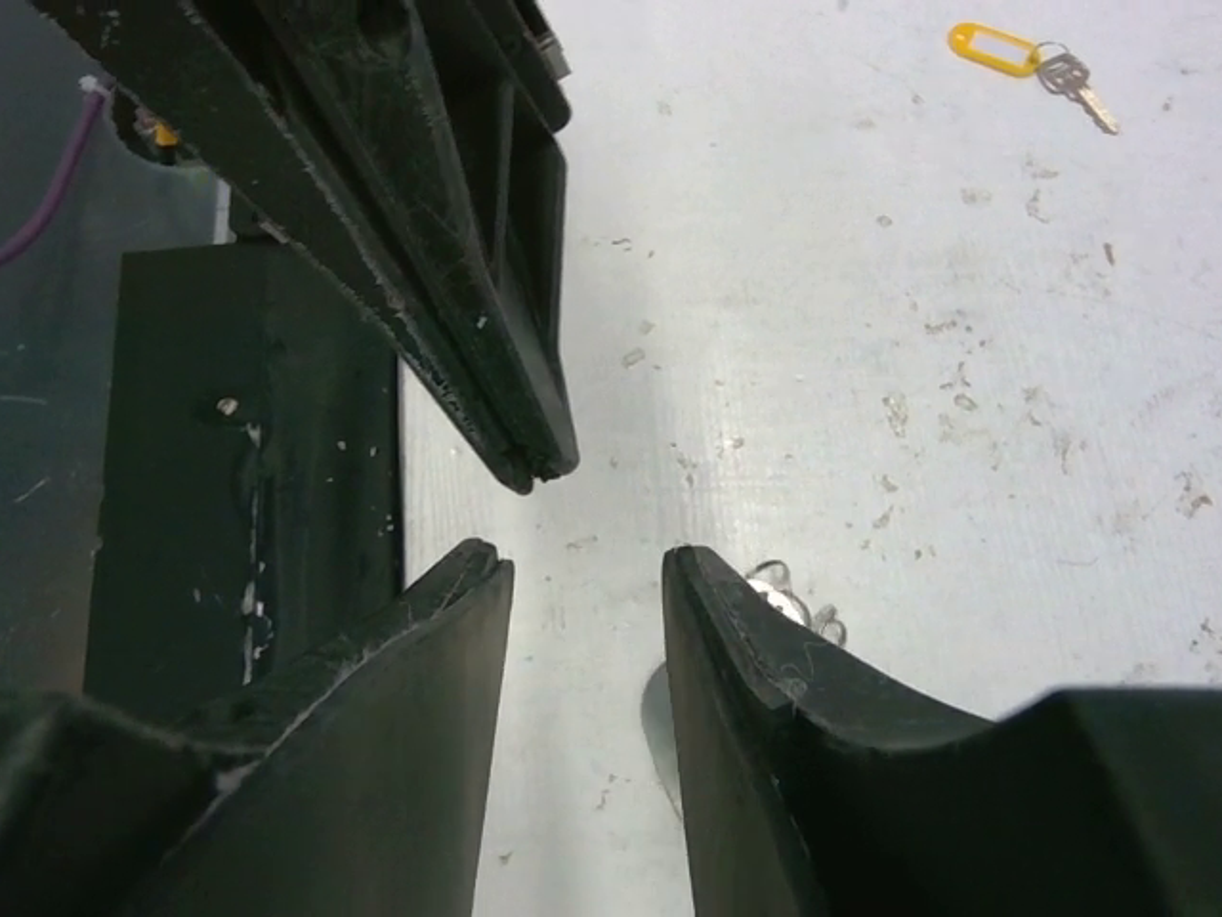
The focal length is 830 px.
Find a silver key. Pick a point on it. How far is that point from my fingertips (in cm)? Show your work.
Where the fingertips would meet: at (582, 559), depth ≈ 14.9 cm
Silver key: at (1062, 75), depth ≈ 43.3 cm
Ahead = object depth − fingertip depth = 43.3 − 14.9 = 28.4 cm
Right of the fingertips ≈ 24.7 cm
Down from the fingertips ≈ -21.9 cm
Total distance = √(ahead² + right² + down²) = √(28.4² + 24.7² + (-21.9)²) = 43.5 cm
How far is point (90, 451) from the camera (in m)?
0.38
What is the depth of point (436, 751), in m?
0.10
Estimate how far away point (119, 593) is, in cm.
36.0
